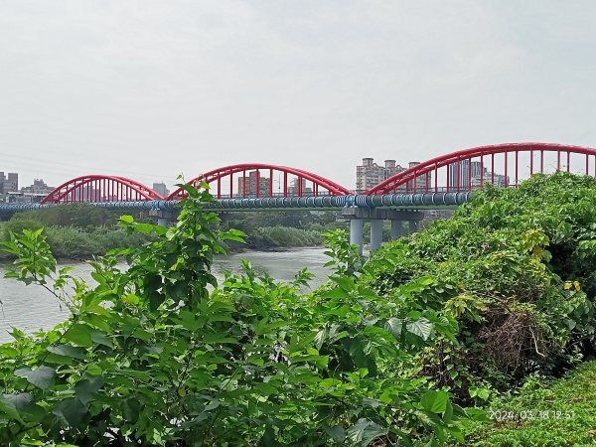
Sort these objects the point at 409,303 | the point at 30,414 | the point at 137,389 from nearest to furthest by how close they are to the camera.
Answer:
the point at 30,414, the point at 137,389, the point at 409,303

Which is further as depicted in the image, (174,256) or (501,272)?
(501,272)

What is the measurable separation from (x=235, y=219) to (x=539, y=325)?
52.2 m

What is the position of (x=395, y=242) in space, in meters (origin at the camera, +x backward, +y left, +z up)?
(-4.09, -0.72, -0.14)

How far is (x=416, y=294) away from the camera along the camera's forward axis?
305 centimetres

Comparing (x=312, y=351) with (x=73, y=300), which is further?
(x=73, y=300)

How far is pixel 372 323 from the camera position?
233cm

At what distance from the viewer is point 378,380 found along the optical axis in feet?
8.04

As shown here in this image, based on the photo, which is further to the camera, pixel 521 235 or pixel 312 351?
pixel 521 235

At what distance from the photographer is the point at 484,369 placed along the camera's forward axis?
505cm

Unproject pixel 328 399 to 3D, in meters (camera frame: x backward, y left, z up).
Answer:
(-2.17, -0.12, -0.68)

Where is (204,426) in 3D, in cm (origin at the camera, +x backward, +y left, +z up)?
(-201, 34, -73)

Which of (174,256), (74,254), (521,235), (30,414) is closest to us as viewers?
(30,414)

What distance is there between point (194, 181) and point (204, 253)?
47 centimetres

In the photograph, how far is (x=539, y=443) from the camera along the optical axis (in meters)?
3.36

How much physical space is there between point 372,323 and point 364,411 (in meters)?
0.36

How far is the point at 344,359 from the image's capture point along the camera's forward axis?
2496 millimetres

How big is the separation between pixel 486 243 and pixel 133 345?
5.65 meters

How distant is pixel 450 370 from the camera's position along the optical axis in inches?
194

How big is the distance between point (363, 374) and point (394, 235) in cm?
3759

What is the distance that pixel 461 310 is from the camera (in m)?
4.76

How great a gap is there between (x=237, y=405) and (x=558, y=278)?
545cm

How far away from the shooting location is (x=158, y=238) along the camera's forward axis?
7.91ft
